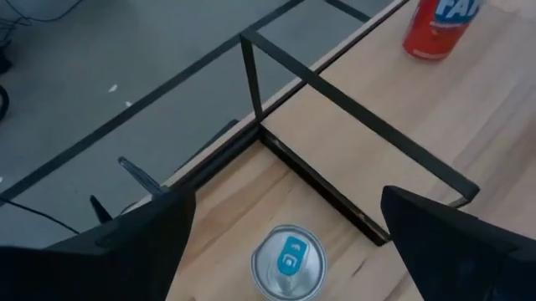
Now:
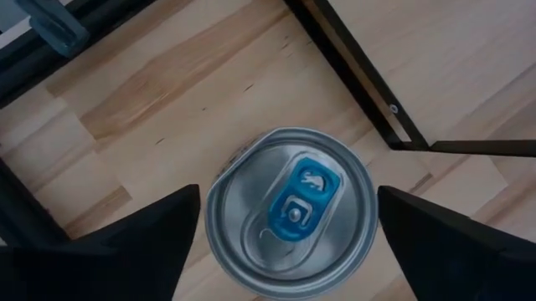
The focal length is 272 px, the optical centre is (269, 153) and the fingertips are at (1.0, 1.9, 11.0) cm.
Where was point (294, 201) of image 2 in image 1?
[287, 256]
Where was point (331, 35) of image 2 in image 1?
[316, 180]
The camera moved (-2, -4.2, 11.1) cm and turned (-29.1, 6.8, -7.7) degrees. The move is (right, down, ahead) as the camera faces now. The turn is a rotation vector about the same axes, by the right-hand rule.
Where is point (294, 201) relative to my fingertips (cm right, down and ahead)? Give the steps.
Same point in image 1: (287, 256)
Lens distortion: small
Corrected for the turn = (287, 256) rotated by (29.1, -6.8, 7.7) degrees = (250, 113)
Disparity in y = 113 - 201 = -88 px
Pixels from centre = 113 - 153 = -40 px
Depth = (focal length × move down - pixels from centre × move ahead) / disparity = (272 × (-4.2) - (-40) × 11.1) / (-88) = (-1142.4 - (-444)) / (-88) = -698.4 / (-88) = 7.9 cm
Right of the camera = (x - centre x) × depth / focal length = (294 - 269) × 7.9 / 272 = 0.7 cm
Down from the camera = (y - centre y) × depth / focal length = (201 - 153) × 7.9 / 272 = 1.4 cm
From the fingertips = (right, down, depth) - fingertips = (0.7, 1.4, 7.9) - (1.0, 1.9, 11.0) = (-0.3, -0.5, -3.1) cm
If I closed now, would that point be between the fingertips? maybe
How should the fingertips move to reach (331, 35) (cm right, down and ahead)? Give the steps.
Same point in image 1: (316, 180)
Lens distortion: small
Corrected for the turn = (316, 180) rotated by (29.1, -6.8, 7.7) degrees = (291, 41)
Disparity in x = 291 - 331 = -40 px
Pixels from centre = 291 - 269 = 22 px
Depth = (focal length × move right - pixels from centre × move ahead) / disparity = (272 × (-2) - 22 × 11.1) / (-40) = (-544 - 244.2) / (-40) = -788.2 / (-40) = 19.7 cm
Right of the camera = (x - centre x) × depth / focal length = (331 - 269) × 19.7 / 272 = 4.5 cm
Down from the camera = (y - centre y) × depth / focal length = (35 - 153) × 19.7 / 272 = -8.5 cm
From the fingertips = (right, down, depth) - fingertips = (4.5, -8.5, 19.7) - (1.0, 1.9, 11.0) = (3.5, -10.4, 8.7) cm
If I closed now, would that point be between the fingertips? no
